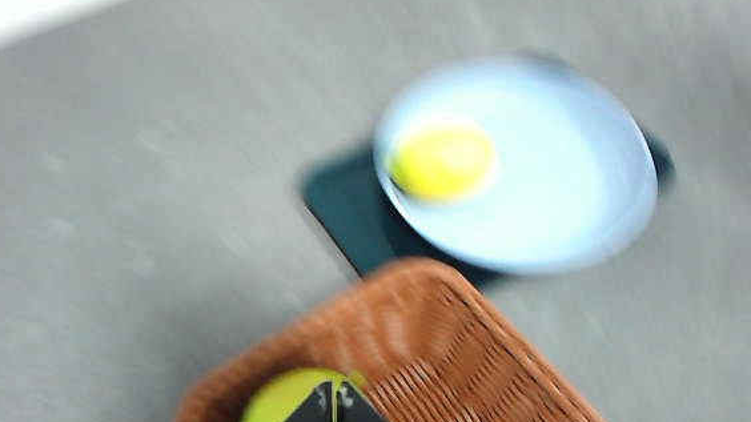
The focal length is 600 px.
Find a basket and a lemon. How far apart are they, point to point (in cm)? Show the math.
Basket: at (498, 400), depth ~ 36.0 cm
Lemon: at (444, 160), depth ~ 44.1 cm
Gap in the image plane ~ 16.0 cm
Depth gap = 44.1 - 36.0 = 8.1 cm
Total distance = sqrt(gap in the image plane**2 + depth gap**2) = sqrt(16.0**2 + 8.1**2) = 17.9 cm
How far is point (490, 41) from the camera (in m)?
0.597
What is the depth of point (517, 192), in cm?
48.7
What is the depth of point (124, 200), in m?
0.510
